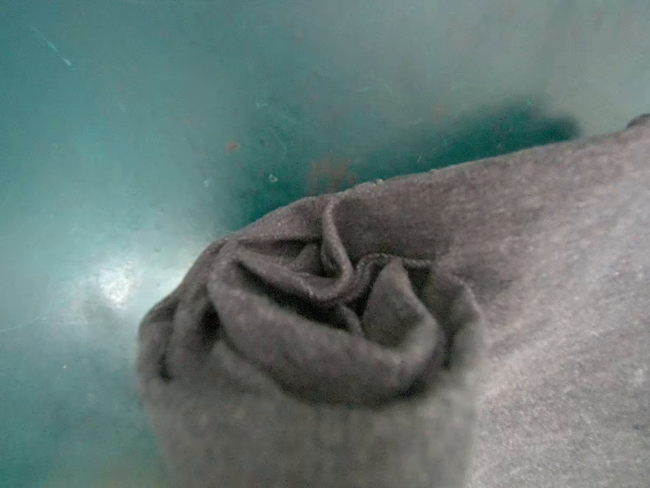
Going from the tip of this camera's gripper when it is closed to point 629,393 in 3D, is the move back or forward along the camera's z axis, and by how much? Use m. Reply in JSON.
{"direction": "forward", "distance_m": 0.021}

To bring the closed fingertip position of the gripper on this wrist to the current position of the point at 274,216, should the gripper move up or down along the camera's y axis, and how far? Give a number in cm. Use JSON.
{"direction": "up", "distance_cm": 5.8}

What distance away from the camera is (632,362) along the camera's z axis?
11.2cm

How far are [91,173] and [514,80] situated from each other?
0.470 feet

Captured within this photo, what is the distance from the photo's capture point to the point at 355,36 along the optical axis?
0.083 metres

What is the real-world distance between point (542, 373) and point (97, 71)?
0.571ft

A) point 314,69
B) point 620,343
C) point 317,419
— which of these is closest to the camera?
point 317,419

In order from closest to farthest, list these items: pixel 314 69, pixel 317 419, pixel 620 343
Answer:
pixel 317 419 < pixel 314 69 < pixel 620 343

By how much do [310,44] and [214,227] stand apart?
2.48 inches

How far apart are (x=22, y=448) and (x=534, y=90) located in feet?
0.776

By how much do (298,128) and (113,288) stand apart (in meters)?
0.083

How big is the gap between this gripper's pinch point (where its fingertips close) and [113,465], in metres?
0.103

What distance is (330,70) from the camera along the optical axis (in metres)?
0.085

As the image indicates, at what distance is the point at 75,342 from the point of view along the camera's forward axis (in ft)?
0.323

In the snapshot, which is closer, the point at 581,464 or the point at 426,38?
the point at 426,38

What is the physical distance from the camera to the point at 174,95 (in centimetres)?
8.0

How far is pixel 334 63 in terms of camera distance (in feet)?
0.278

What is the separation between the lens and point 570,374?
0.108 metres

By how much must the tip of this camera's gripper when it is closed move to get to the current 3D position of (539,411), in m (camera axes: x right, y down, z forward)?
(0.088, 0.014, 0.017)

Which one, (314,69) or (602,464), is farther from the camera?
(602,464)

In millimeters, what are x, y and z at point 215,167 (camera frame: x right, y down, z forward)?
(-36, -23, 88)

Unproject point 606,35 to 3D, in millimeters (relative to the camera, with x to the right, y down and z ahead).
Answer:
(97, -68, 96)

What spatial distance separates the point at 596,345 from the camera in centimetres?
10.4

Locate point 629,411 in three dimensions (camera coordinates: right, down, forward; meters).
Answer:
(0.129, 0.066, 0.120)

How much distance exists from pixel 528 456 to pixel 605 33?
0.508 ft

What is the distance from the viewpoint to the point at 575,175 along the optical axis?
0.269 feet

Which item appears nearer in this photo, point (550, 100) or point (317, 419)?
point (317, 419)
